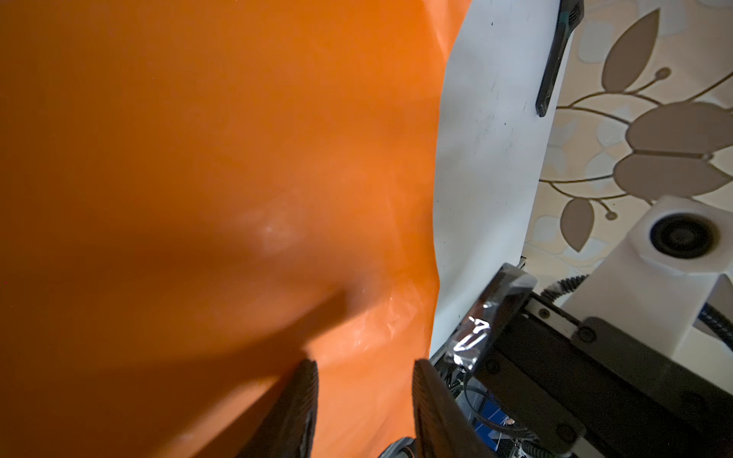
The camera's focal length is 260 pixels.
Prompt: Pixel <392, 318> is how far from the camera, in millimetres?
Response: ~131 millimetres.

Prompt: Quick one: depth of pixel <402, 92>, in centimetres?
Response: ~8.4 centimetres.

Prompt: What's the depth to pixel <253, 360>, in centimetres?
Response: ~7.6 centimetres.

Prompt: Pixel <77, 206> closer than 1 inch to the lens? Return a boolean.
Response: False

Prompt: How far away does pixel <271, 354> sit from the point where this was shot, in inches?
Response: ~3.1 inches.

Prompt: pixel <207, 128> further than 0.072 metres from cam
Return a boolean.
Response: False

